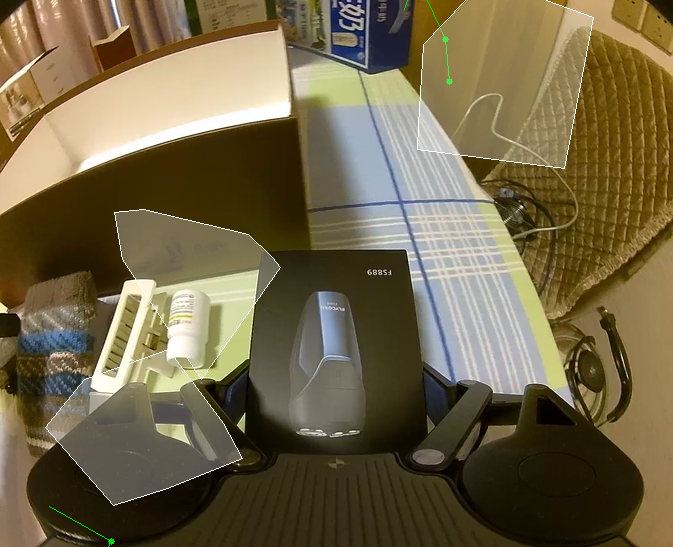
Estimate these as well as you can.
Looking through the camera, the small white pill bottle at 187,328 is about eighteen centimetres away.
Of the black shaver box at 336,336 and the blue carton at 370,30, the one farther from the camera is the blue carton.
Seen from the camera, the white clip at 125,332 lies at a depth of eighteen centimetres.
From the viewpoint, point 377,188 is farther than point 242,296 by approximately five centimetres.
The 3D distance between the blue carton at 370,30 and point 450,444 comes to forty-seven centimetres.
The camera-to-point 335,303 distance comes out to thirteen centimetres.
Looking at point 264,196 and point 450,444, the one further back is point 264,196.
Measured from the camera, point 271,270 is fourteen centimetres away.
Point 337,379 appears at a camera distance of eleven centimetres.
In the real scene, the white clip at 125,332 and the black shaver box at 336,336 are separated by fifteen centimetres, point to point.
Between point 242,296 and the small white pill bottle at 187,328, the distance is five centimetres.
